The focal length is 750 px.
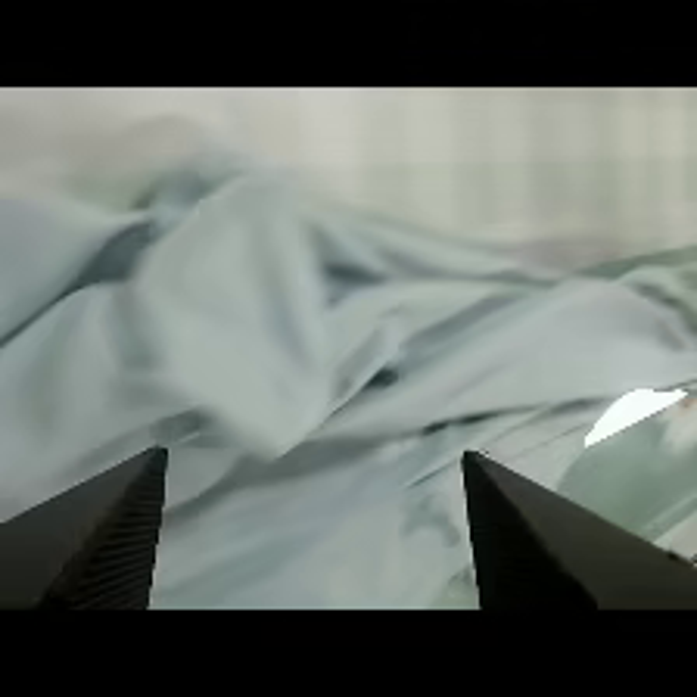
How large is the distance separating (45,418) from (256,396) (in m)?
0.102

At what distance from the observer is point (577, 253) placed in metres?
0.536

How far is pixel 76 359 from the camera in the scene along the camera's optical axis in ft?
0.970

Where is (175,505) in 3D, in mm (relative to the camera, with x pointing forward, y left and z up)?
(332, 66, -64)

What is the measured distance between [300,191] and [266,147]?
2.8 cm

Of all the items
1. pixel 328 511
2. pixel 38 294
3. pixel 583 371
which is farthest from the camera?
pixel 583 371

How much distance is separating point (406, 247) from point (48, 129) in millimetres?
203

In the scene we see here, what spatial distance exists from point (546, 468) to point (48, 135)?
396 mm

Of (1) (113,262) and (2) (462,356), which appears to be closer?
(1) (113,262)

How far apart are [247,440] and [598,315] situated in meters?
0.324

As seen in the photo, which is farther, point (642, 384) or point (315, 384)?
point (642, 384)

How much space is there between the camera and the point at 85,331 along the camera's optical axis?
0.297 m

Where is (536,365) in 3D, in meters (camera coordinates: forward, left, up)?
(0.511, -0.145, -0.003)

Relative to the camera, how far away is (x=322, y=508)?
0.390 metres

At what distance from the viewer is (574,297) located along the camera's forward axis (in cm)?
53.4

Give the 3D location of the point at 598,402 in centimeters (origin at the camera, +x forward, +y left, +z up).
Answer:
(57.3, -21.0, -3.3)

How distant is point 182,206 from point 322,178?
8.2 cm

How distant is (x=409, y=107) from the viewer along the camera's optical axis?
0.411 m

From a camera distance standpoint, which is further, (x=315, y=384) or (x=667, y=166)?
(x=667, y=166)

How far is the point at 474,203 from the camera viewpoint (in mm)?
455

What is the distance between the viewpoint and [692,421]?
2.260 feet

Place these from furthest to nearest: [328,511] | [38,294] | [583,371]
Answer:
[583,371], [328,511], [38,294]

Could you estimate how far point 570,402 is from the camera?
545mm
